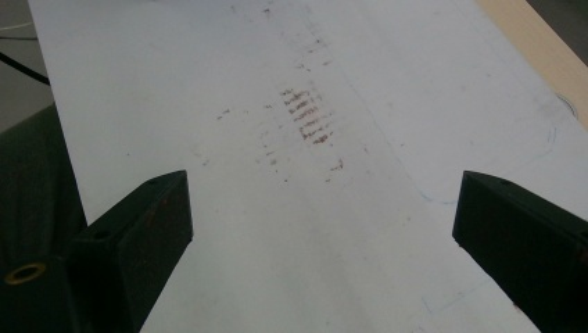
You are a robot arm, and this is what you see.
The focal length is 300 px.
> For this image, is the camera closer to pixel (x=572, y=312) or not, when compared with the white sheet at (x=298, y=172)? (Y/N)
Y
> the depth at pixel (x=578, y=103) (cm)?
Approx. 36.0 cm
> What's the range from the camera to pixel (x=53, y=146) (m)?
Approx. 0.359 m
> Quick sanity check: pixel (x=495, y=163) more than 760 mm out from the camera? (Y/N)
N
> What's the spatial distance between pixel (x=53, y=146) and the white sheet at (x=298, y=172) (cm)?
Approx. 30.1 cm
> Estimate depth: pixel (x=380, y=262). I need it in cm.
Approx. 27.7 cm
